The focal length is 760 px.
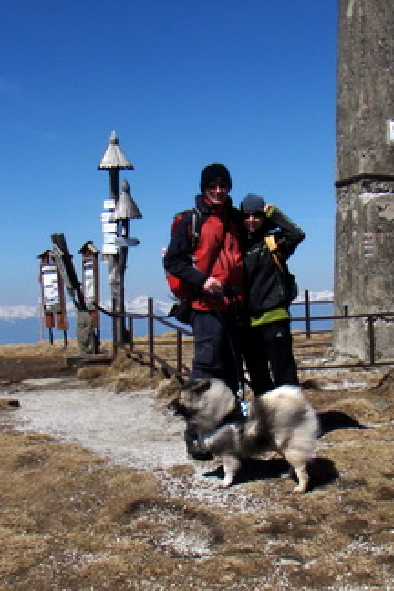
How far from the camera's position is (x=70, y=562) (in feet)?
14.1

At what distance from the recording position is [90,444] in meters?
7.28

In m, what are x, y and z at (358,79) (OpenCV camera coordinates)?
(2.38, -3.17, 11.25)

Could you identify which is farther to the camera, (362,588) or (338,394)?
(338,394)

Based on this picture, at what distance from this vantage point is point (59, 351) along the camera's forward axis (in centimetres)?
1976

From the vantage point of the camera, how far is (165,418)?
8.41 metres

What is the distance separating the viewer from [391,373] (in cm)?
929

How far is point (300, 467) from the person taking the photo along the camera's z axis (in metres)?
5.19

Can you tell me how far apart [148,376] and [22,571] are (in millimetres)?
6863

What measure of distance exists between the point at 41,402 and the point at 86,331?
13.2ft

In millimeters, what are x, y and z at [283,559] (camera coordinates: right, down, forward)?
(482, 1468, 4165)

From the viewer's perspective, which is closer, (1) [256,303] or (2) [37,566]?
(2) [37,566]

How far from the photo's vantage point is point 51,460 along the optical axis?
6426mm

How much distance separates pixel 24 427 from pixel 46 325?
13796 millimetres

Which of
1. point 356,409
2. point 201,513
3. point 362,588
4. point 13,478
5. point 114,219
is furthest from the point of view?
point 114,219

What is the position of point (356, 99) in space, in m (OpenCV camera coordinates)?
(2.36, -2.89, 11.27)

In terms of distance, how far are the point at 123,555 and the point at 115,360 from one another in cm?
881

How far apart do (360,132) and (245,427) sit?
6999mm

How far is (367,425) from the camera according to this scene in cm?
713

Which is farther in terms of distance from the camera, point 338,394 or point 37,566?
point 338,394

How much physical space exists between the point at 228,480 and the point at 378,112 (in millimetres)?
7306

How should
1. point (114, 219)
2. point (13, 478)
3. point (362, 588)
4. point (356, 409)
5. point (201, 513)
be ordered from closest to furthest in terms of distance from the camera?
1. point (362, 588)
2. point (201, 513)
3. point (13, 478)
4. point (356, 409)
5. point (114, 219)

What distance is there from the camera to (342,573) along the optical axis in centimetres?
394
